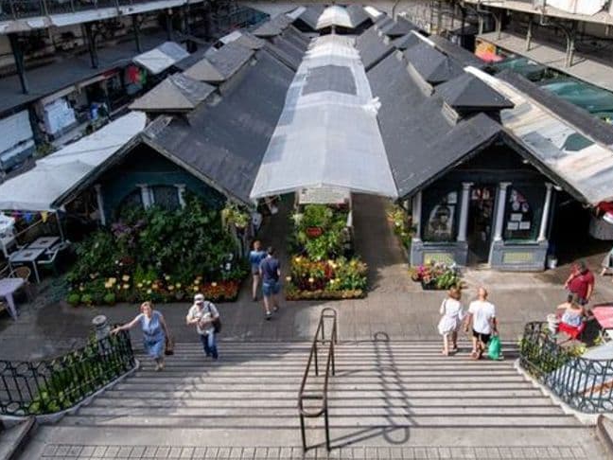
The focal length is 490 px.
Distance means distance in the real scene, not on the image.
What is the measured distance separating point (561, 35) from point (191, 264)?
84.9 feet

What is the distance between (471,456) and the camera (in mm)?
6814

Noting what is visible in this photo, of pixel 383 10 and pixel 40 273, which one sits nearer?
pixel 40 273

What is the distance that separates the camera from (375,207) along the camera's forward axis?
55.3 ft

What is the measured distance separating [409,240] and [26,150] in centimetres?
1662

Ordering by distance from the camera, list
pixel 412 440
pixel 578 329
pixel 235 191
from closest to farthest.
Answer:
pixel 412 440, pixel 578 329, pixel 235 191

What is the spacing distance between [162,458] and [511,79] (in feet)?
61.5

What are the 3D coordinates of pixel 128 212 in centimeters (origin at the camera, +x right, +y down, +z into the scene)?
(-465, -54, 1286)

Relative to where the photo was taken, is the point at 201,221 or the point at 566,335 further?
the point at 201,221

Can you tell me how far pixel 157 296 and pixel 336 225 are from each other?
489 centimetres

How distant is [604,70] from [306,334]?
18218 millimetres

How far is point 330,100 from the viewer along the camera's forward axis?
18145mm

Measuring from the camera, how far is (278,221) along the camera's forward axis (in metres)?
16.0

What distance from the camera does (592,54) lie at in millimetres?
23028

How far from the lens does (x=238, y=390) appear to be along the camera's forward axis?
28.4 ft

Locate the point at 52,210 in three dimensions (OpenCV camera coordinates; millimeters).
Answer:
(-6269, -557, 12193)

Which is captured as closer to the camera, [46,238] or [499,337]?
[499,337]

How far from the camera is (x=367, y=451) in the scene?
6987 mm

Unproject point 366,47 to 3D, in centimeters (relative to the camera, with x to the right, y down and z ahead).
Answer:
(358, -1086, 2751)

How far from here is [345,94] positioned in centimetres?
1908

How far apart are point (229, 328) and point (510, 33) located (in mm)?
30843

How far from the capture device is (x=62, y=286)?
1330cm

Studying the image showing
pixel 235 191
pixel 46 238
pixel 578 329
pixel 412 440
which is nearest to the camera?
pixel 412 440
